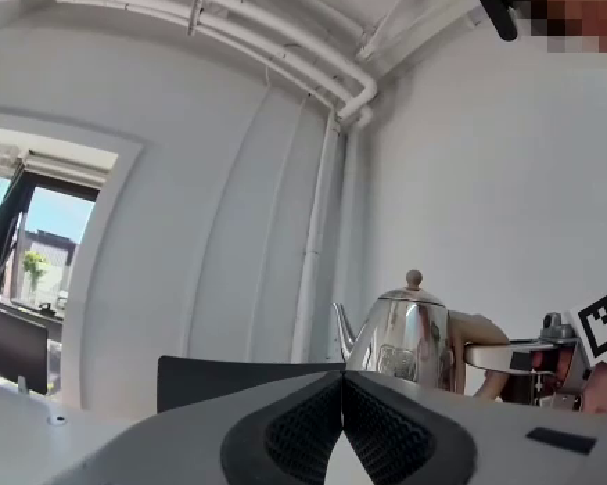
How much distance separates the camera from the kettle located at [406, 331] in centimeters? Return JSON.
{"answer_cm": 19.8}

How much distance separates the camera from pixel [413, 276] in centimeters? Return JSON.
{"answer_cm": 26.8}

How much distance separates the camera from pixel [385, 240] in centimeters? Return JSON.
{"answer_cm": 132.5}

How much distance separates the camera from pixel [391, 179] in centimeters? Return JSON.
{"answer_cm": 145.1}

